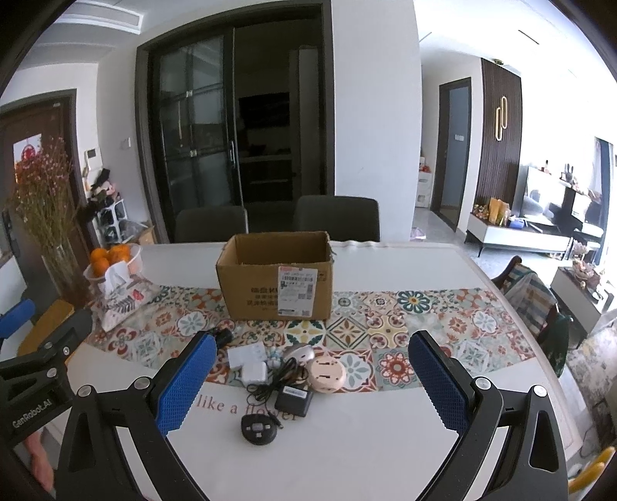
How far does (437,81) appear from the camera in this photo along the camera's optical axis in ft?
8.153

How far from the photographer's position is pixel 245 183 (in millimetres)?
3482

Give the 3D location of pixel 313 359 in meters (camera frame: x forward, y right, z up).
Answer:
(0.398, 0.002, -0.167)

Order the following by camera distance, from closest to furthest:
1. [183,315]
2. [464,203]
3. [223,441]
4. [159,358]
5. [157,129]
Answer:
[223,441]
[159,358]
[183,315]
[157,129]
[464,203]

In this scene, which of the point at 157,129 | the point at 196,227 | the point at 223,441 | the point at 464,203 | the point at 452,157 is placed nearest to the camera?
the point at 223,441

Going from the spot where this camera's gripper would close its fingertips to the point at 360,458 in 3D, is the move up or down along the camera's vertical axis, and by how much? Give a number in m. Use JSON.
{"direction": "down", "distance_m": 0.255}

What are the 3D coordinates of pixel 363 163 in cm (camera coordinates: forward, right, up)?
(149.6, 35.4, 69.3)

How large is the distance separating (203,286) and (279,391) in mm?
432

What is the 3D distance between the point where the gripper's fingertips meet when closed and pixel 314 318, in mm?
408

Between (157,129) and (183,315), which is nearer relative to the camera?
(183,315)

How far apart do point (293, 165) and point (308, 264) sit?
1.556 metres

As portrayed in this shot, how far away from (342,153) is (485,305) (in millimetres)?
1298

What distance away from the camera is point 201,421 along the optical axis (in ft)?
1.022

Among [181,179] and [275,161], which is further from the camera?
[275,161]

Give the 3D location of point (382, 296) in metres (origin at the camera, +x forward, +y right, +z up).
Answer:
(0.599, 0.184, -0.083)

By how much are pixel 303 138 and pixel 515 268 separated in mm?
1607

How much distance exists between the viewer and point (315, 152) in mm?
1669

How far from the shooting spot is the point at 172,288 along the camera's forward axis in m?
0.641

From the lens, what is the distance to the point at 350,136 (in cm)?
139.8

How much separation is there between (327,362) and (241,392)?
0.166m

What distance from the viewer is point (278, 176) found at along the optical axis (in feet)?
11.281

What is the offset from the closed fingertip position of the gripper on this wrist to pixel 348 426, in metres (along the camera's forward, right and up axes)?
(0.188, 0.058, -0.223)

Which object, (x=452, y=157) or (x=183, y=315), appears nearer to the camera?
(x=183, y=315)

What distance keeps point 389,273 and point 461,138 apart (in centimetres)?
361.1

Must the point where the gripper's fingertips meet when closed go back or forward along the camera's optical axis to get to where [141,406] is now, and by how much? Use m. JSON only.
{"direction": "back", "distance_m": 0.076}

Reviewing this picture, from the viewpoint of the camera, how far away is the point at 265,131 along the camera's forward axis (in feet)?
9.943

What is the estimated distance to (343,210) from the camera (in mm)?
1011
